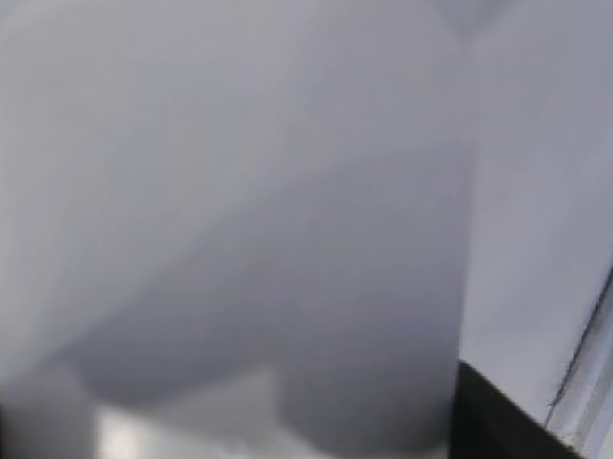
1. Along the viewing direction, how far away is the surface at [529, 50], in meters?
~0.218 m
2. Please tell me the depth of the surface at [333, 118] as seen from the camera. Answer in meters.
~0.100 m
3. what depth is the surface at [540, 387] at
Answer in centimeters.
~24.5 cm
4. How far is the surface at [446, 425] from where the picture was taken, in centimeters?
~10.4 cm
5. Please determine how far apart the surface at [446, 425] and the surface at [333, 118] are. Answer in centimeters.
~4.3 cm
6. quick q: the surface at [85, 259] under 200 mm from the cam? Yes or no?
yes
